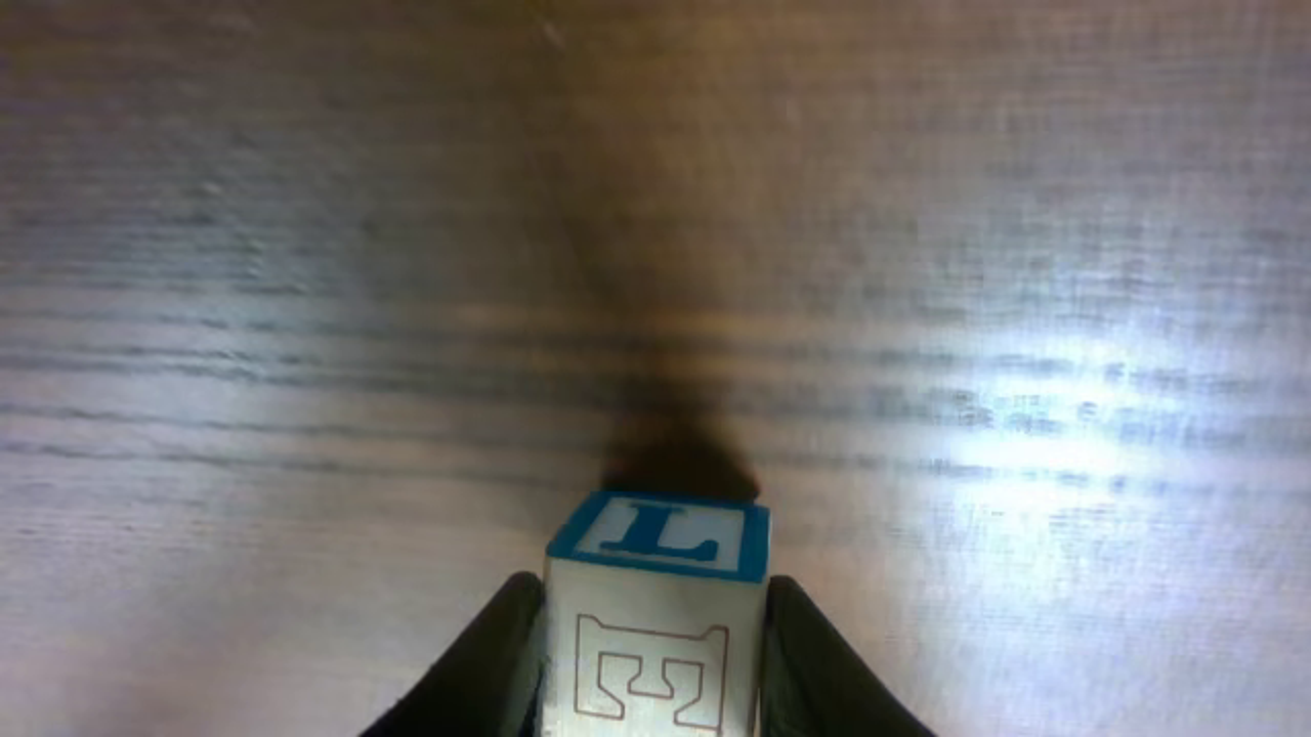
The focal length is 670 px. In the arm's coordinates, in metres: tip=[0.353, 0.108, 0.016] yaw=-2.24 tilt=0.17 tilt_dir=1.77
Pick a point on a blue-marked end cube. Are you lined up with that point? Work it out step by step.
Blue-marked end cube: pixel (662, 533)
Going straight down, the gripper lands at: (648, 610)
Error right in the image ≈ 0.001 m
Error up in the image ≈ 0.008 m
Image right, in the arm's axes = (cos(yaw), sin(yaw)) = (cos(-2.24), sin(-2.24)) = (-0.620, -0.784)
Image up, in the arm's axes = (-sin(yaw), cos(yaw)) = (0.784, -0.620)
Move = error right · image right + error up · image up = 0.001 · (-0.620, -0.784) + 0.008 · (0.784, -0.620) = (0.006, -0.006) m
Goal = tip + move = (0.353, 0.108) + (0.006, -0.006) = (0.359, 0.102) m
Distance to move = √(0.006² + (-0.006)²) = 0.008 m
Lined up (within 0.02 m)? 0.008 < 0.02, so yes
